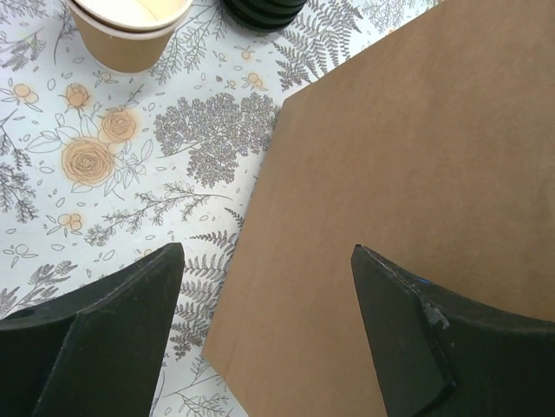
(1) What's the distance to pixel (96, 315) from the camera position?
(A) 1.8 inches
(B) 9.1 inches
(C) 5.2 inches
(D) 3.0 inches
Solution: D
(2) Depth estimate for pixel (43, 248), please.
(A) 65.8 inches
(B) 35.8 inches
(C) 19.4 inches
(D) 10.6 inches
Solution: D
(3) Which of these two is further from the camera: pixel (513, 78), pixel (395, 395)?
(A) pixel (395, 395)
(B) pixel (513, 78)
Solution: B
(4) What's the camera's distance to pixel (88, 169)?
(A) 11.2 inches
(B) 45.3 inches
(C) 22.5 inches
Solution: A
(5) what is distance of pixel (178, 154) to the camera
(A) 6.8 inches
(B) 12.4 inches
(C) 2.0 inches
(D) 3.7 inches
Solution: B
